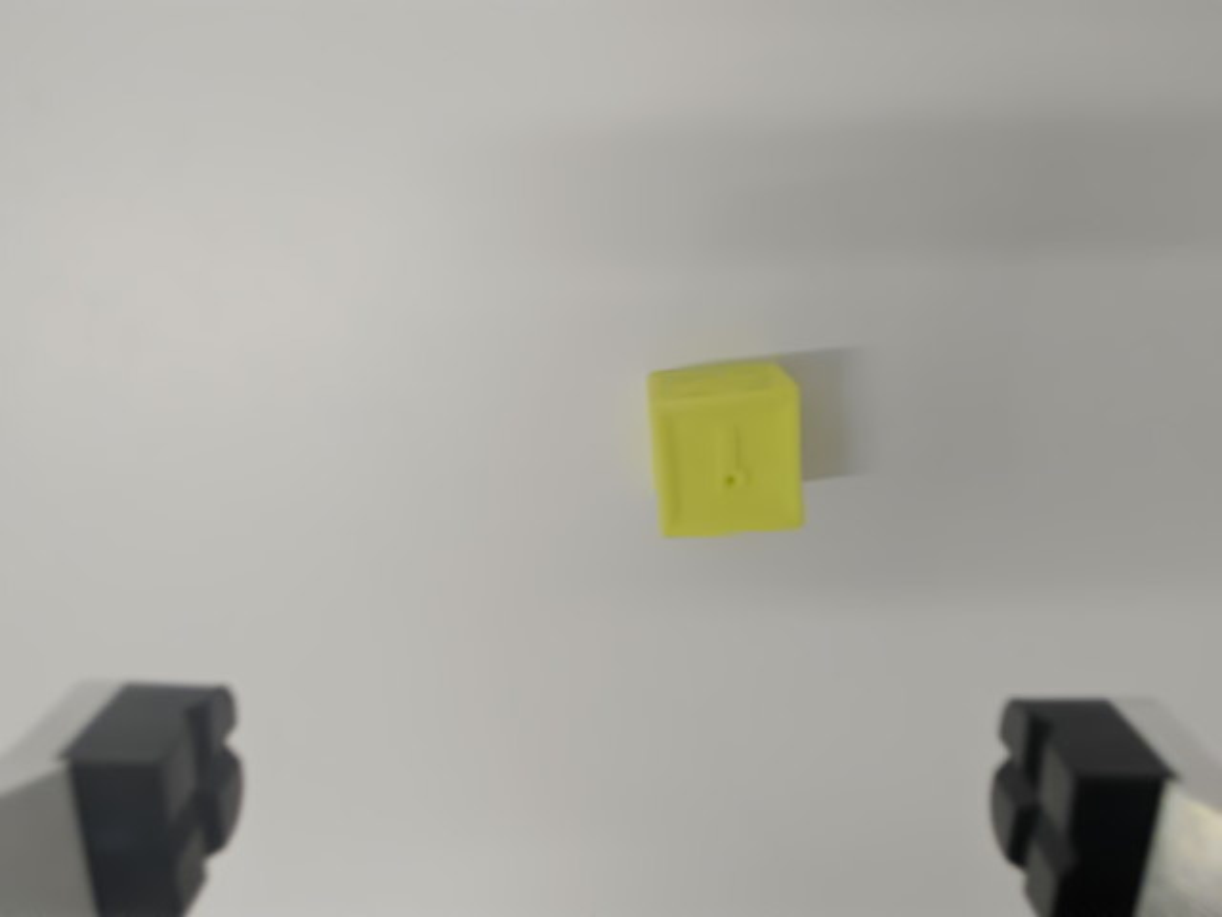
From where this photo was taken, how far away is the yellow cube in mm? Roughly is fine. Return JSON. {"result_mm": 357}
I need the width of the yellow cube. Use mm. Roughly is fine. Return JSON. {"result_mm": 55}
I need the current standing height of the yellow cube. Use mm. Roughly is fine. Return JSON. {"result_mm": 49}
